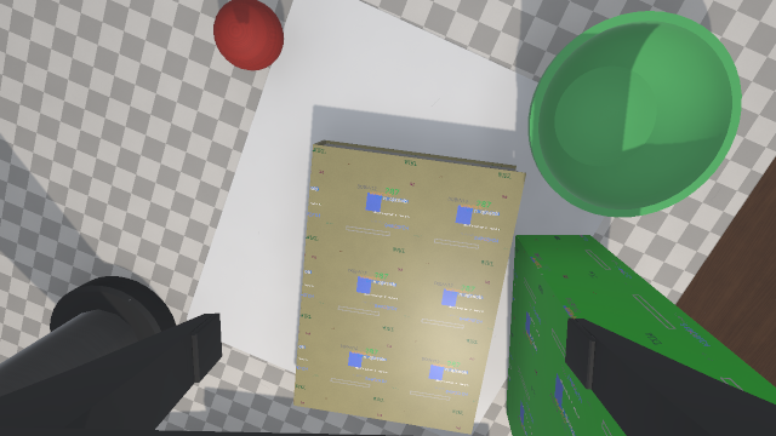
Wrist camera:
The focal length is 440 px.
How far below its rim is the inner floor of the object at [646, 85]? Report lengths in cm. 3.8
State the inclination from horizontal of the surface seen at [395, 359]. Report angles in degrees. 0
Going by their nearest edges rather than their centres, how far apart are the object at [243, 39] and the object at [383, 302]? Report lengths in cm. 5.3
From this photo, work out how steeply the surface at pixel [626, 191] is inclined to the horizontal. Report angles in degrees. 63
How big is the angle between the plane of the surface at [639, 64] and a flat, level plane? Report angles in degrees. 46
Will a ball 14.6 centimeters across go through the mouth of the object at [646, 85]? No.
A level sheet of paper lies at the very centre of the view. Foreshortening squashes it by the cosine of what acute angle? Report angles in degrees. 16
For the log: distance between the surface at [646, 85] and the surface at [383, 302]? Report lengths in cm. 20.9
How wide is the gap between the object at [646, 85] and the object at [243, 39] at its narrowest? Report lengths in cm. 14.8
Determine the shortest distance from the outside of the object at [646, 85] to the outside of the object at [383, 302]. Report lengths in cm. 0.7
